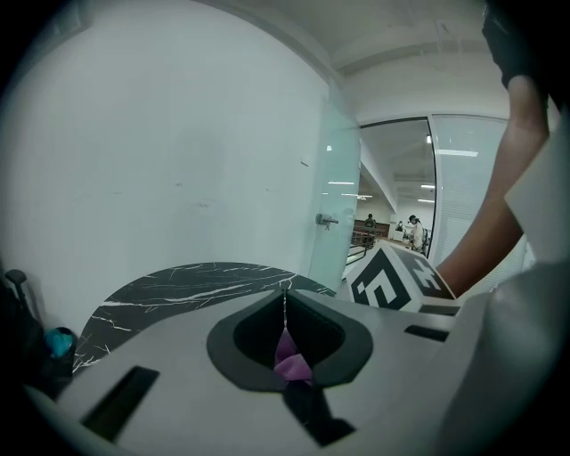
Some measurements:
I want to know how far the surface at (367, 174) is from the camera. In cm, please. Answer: 253.5
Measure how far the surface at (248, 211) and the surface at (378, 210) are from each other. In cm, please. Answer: 441.4
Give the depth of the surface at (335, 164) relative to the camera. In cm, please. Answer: 119.9
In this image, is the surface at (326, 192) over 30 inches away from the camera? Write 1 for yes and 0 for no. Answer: 1
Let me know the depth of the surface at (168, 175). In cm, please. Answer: 46.5
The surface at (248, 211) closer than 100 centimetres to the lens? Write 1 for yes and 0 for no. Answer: 1
